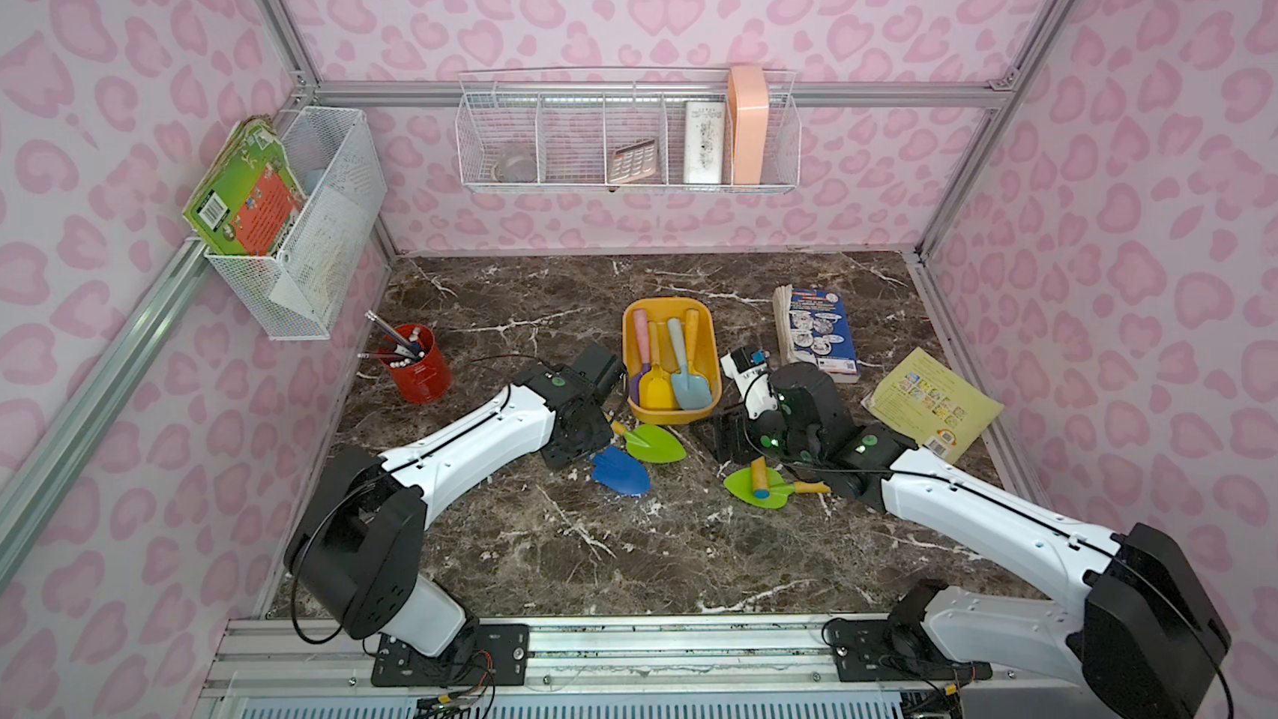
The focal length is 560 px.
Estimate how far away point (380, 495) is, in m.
0.48
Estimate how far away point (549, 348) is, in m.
1.08
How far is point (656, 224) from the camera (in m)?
1.23
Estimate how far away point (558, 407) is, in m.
0.60
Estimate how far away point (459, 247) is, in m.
1.27
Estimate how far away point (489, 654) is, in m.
0.75
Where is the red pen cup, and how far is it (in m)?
(409, 351), 0.971 m
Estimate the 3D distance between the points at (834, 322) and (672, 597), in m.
0.58
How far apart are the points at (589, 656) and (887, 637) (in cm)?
40.0
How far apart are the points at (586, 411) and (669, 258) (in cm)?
63.5
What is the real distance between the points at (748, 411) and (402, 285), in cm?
80.5
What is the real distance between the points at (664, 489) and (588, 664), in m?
0.26
